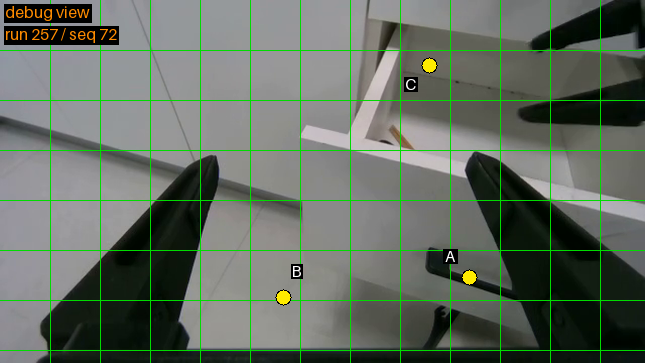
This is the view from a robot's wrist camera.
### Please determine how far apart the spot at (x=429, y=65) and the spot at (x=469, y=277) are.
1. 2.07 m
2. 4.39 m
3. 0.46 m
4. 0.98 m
3.

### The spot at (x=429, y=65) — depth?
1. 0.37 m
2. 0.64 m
2.

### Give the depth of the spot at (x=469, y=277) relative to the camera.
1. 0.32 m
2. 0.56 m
1.

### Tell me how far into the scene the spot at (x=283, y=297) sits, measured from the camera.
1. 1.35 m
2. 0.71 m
2.

